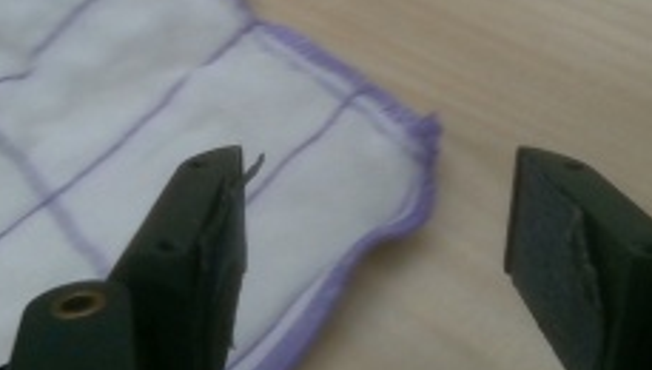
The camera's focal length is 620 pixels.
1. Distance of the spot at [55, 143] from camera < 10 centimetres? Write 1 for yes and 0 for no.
0
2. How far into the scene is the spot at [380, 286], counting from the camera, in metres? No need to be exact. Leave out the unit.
0.16
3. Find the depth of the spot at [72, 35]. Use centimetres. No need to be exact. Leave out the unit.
21
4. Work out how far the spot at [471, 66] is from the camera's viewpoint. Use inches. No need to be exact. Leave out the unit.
7
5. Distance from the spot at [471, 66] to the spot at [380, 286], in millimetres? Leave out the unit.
75
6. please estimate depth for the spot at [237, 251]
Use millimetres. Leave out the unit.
89
